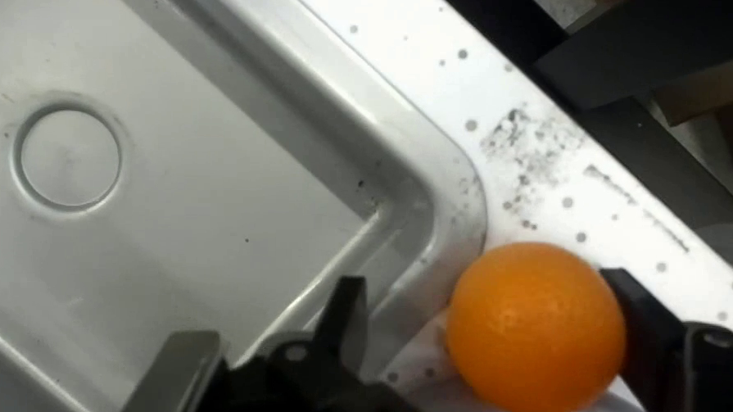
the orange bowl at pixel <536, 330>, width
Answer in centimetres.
Probably around 4.2 centimetres.

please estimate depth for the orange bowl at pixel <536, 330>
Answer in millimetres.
Approximately 136 millimetres.

